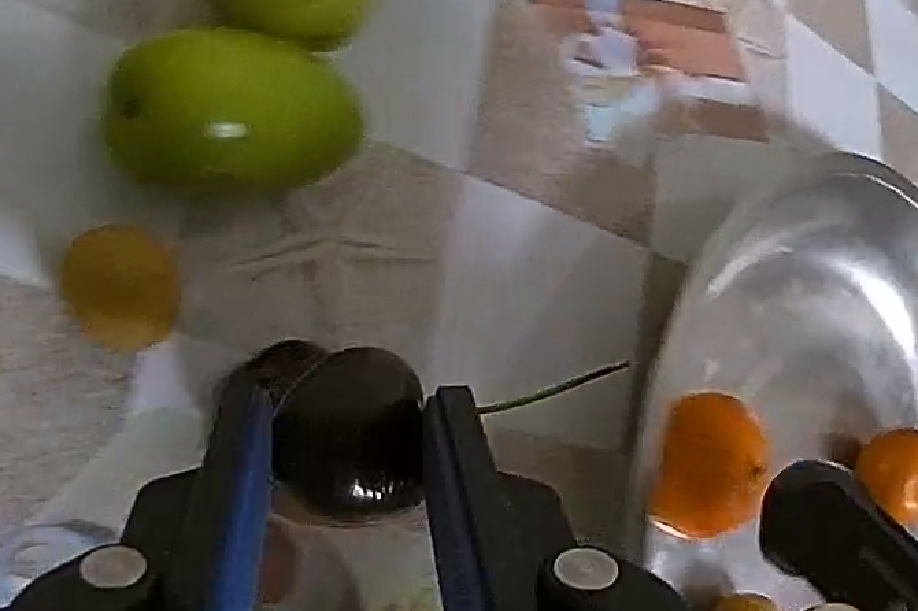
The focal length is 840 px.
Query: Would cropping away the right half of the photo leave the part of the steel bowl located at <836, 307> in it?
Result: no
Query: Gust hitting the small yellow fruit located at <119, 270> on its outward-facing side: would it move left or right in the photo?
Result: right
